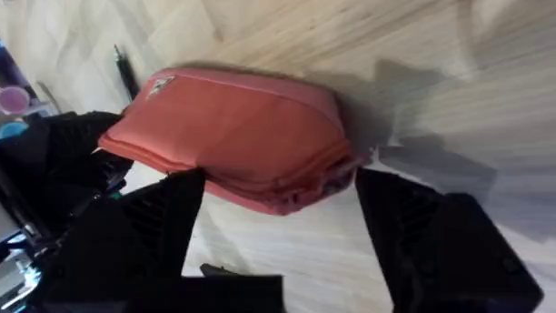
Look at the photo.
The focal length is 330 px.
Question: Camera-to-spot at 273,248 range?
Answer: 393 mm

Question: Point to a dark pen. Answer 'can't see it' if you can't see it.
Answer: 124,70

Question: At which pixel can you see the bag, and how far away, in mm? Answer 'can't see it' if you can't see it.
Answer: 228,129, 217 mm

